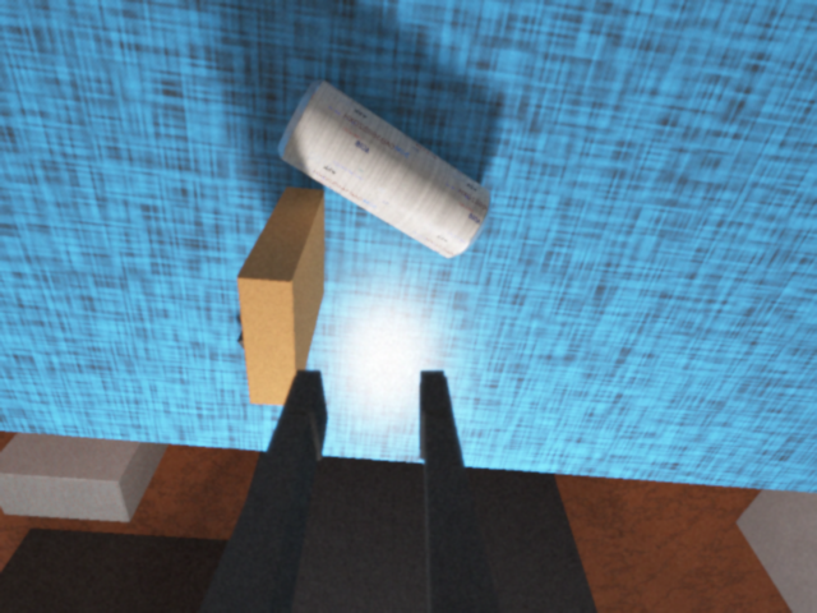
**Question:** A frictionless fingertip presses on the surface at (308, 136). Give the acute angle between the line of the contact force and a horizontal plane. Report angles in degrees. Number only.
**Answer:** 87

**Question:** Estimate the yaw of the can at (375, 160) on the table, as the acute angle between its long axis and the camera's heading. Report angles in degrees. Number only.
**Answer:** 55

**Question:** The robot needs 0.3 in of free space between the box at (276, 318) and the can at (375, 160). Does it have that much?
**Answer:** Yep

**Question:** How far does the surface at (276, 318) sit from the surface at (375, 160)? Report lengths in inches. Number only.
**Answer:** 4.3

